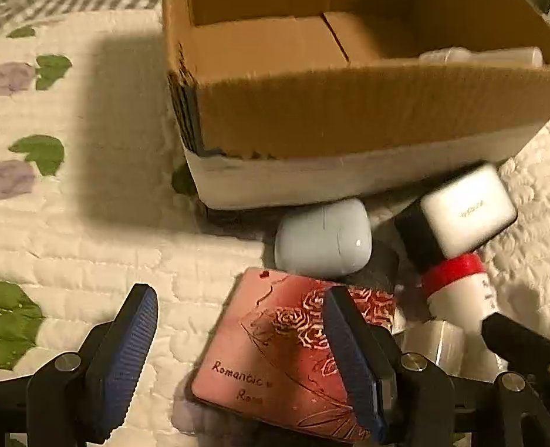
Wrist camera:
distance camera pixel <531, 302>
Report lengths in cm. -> 17.1 centimeters or so.
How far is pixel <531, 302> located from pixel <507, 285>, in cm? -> It's about 2.0 centimeters.
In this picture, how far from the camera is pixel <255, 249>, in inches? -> It's roughly 7.1 inches from the lens.
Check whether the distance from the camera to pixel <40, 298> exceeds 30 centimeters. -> Nope
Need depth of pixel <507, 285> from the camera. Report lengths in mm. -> Estimated at 180 millimeters.
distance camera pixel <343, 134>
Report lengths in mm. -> Its depth is about 128 millimeters.
